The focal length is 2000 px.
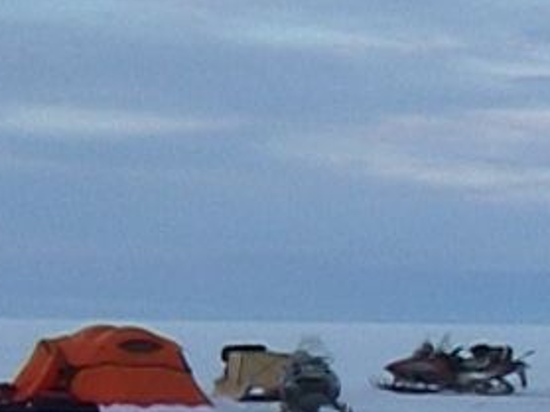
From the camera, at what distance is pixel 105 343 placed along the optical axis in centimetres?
2090

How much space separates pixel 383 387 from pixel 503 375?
6.21 feet

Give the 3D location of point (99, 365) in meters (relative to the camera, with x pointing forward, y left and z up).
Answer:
(20.74, 1.79, -1.64)

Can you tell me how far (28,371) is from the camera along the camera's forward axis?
21230mm

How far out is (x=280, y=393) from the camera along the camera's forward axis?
20.1 m

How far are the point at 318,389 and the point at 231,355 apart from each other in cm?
323

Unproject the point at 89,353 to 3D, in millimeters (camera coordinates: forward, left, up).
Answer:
(20787, 1899, -1518)

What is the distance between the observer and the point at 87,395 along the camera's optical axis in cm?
2061

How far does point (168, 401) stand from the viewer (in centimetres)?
2095

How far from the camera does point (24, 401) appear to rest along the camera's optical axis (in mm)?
20243

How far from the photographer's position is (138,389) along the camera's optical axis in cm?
2083

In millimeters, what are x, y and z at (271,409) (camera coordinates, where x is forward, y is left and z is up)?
(21762, 40, -2197)

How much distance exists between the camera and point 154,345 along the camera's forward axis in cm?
2107

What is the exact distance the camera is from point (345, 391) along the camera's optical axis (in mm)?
25792
